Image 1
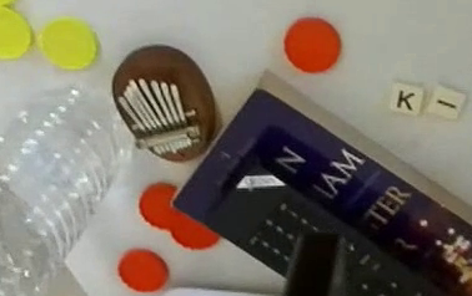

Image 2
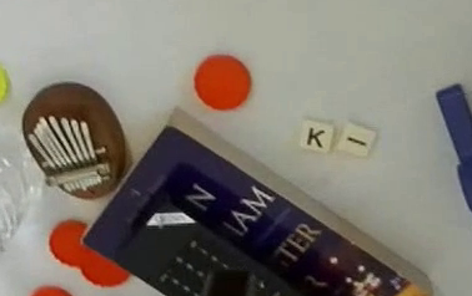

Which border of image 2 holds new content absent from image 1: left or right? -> right
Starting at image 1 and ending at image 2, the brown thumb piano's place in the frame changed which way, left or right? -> left
